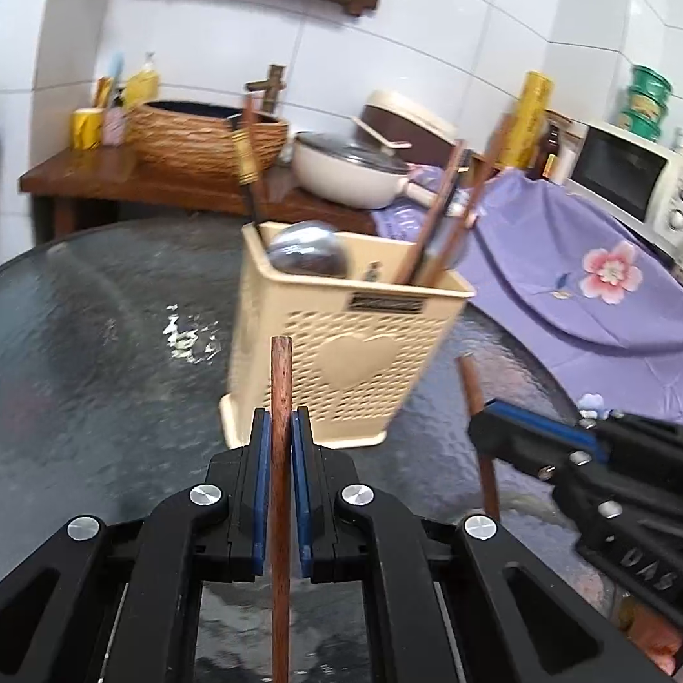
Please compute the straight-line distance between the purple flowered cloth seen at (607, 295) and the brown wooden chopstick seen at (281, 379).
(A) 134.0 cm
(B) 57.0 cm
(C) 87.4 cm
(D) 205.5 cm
(C)
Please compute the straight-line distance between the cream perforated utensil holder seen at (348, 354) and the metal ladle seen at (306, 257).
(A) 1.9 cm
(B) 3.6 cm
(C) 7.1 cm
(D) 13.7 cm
(C)
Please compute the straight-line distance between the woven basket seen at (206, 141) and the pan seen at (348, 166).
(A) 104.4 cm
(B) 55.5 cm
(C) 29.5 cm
(C)
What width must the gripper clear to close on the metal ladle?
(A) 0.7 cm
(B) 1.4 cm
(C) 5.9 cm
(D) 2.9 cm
(D)
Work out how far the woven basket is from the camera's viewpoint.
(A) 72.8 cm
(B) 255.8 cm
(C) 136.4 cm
(A)
